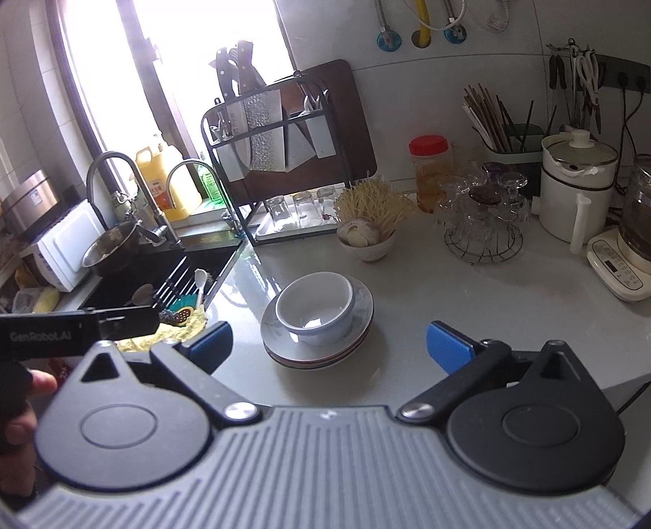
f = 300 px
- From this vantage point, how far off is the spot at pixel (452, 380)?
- Around 2.6 in.
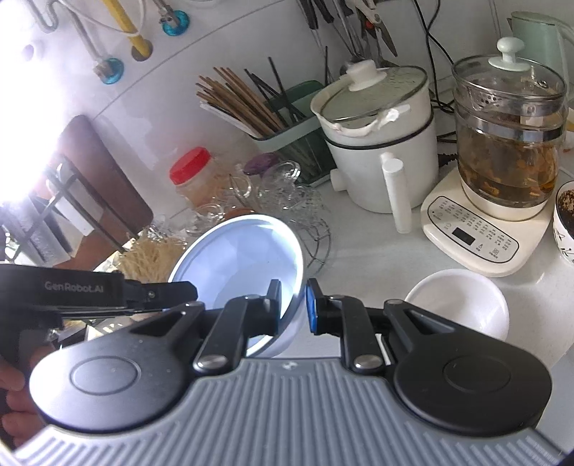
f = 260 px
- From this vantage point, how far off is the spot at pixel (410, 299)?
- Around 9.8 in.
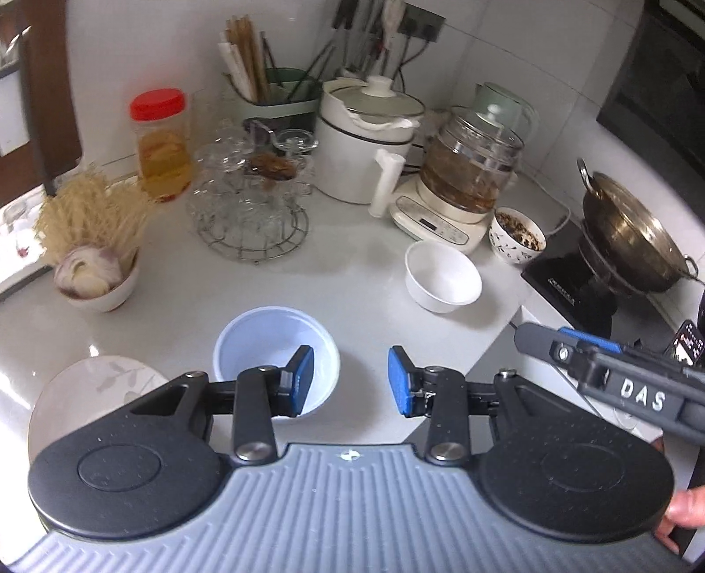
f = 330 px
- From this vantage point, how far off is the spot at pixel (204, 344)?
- Around 13.3 in.
